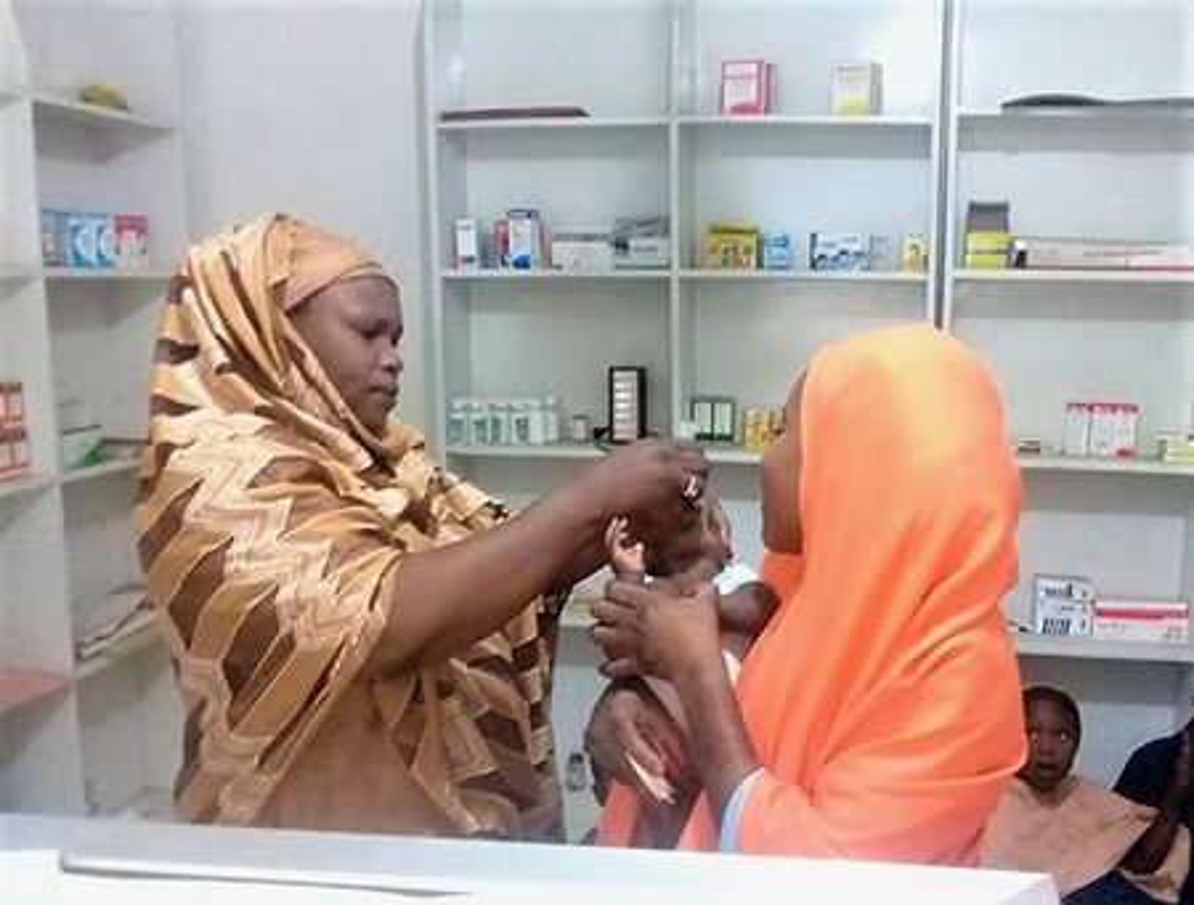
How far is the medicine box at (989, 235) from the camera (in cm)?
207.8
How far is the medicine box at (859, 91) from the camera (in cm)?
209.0
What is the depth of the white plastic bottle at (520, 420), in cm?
223.8
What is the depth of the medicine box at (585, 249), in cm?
216.6
